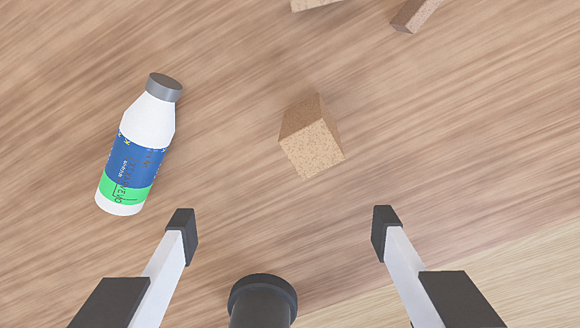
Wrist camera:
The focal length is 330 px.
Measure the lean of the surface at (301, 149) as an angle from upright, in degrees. 90°
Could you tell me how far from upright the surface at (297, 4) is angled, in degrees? 90°
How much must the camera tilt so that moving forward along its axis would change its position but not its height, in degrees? 65°
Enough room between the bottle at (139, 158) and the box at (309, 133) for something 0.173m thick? nope
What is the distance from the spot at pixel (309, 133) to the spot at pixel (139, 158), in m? 0.169m
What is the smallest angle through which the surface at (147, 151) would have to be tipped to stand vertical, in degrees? 58°
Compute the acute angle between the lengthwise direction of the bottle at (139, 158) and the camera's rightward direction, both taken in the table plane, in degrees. 61°
